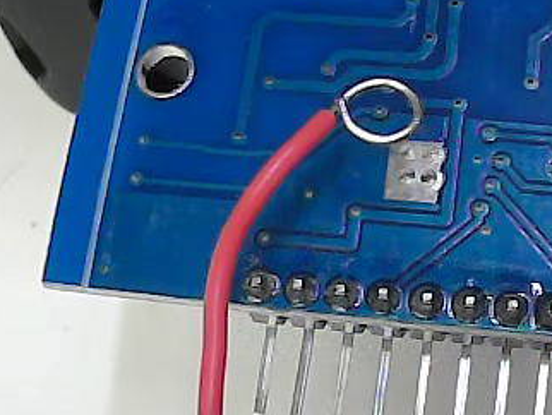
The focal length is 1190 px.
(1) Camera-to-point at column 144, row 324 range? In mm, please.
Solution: 234
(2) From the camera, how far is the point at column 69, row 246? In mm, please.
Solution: 158
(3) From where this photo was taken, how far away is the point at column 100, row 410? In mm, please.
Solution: 230
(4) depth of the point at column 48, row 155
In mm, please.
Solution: 251
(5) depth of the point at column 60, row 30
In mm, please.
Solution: 211
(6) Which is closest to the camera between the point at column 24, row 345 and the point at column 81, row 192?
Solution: point at column 81, row 192
